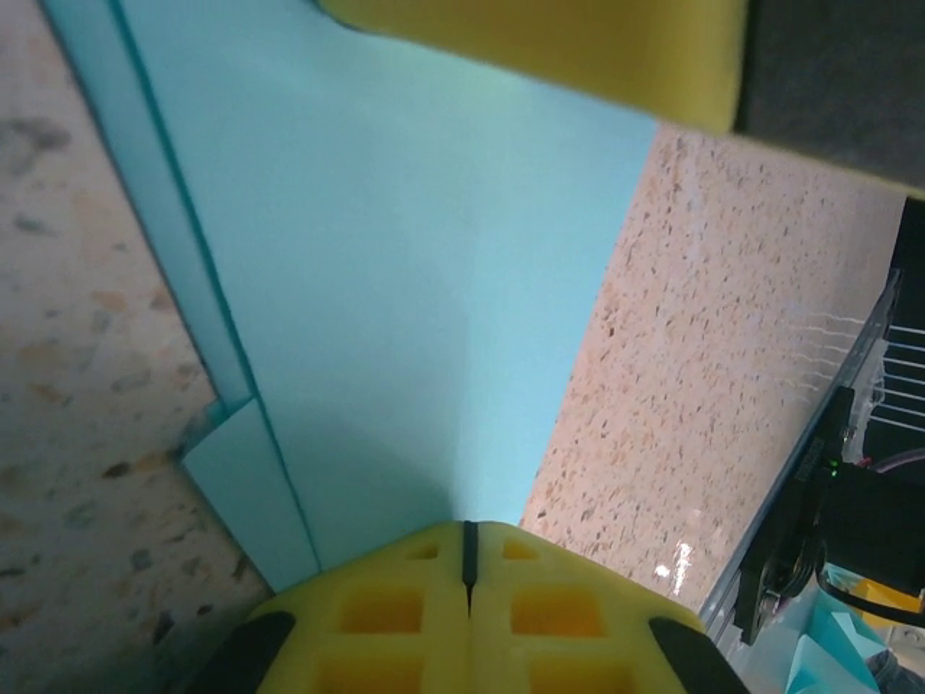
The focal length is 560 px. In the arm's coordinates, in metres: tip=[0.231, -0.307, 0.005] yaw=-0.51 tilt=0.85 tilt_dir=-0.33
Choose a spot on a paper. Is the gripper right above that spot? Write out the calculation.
Paper: at (405, 288)
Spot straight below the gripper: (455, 543)
Error right in the picture ≈ -0.010 m
Error up in the picture ≈ 0.046 m
Picture right, in the arm's axes = (cos(yaw), sin(yaw)) = (cos(-0.51), sin(-0.51)) = (0.873, -0.488)
Picture up, in the arm's axes = (-sin(yaw), cos(yaw)) = (0.488, 0.873)
Move = error right · picture right + error up · picture up = -0.010 · (0.873, -0.488) + 0.046 · (0.488, 0.873) = (0.014, 0.045) m
Target = tip + move = (0.231, -0.307) + (0.014, 0.045) = (0.245, -0.262) m
Distance to move = √(0.014² + 0.045²) = 0.047 m
Lined up (within 0.02 m)? 0.047 ≥ 0.02, so no
